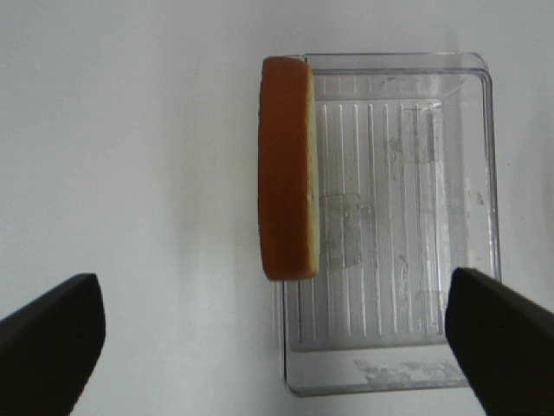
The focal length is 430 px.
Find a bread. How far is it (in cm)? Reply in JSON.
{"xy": [287, 152], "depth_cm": 16.3}
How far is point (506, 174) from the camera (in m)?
0.311
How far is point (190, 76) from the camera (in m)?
0.295
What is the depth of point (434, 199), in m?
0.305
